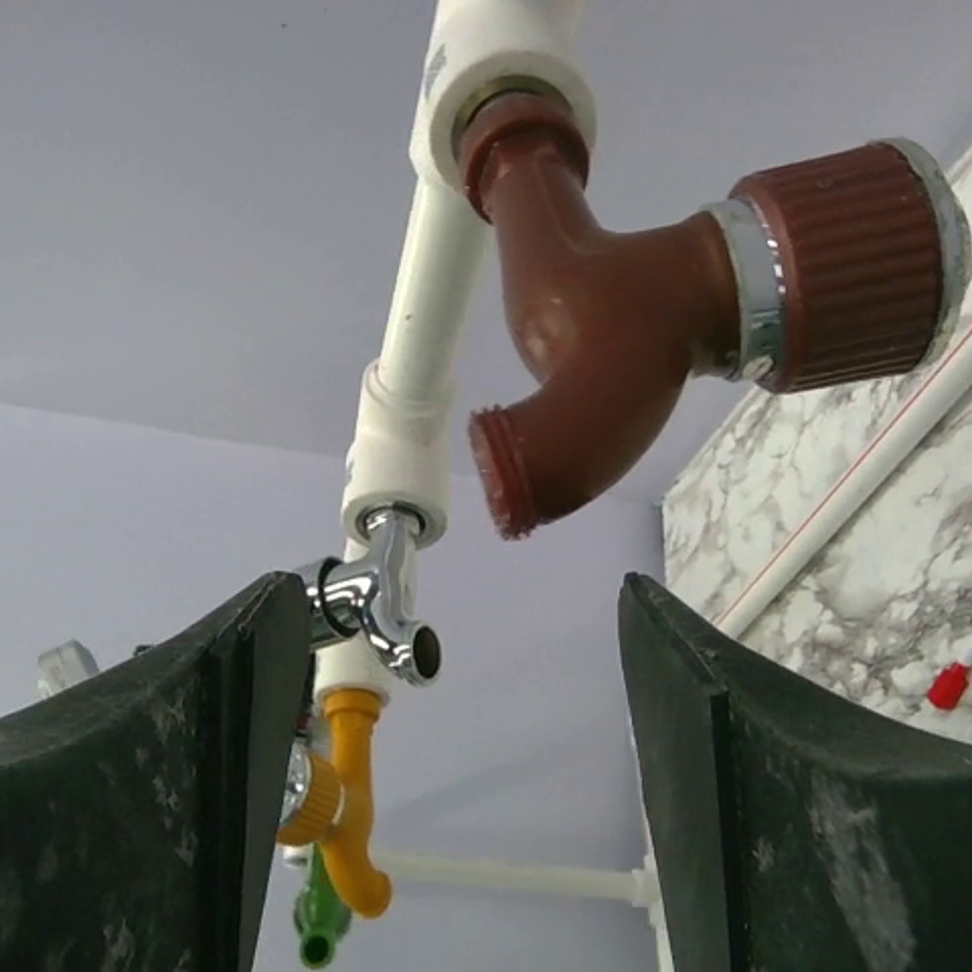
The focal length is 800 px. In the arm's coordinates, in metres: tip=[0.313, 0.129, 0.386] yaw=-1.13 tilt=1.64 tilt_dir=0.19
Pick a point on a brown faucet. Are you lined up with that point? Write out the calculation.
Brown faucet: pixel (821, 278)
Going straight down, the gripper lands: right of the image
Gap right in the image ≈ 0.072 m (measured parallel to the ground, though from here the point appears left of the landing spot)
Gap up in the image ≈ -0.001 m
Image right, in the arm's axes = (cos(yaw), sin(yaw)) = (cos(-1.13), sin(-1.13)) = (0.427, -0.904)
Image up, in the arm's axes = (-sin(yaw), cos(yaw)) = (0.904, 0.427)
Move = gap right * image right + gap up * image up = 0.072 * (0.427, -0.904) + (-0.001) * (0.904, 0.427) = (0.030, -0.066) m
New position = tip + move = (0.313, 0.129) + (0.030, -0.066) = (0.343, 0.063) m
Distance to move = sqrt(0.030^2 + (-0.066)^2) = 0.072 m
Lined up (within 0.02 m)? 0.072 >= 0.02, so no
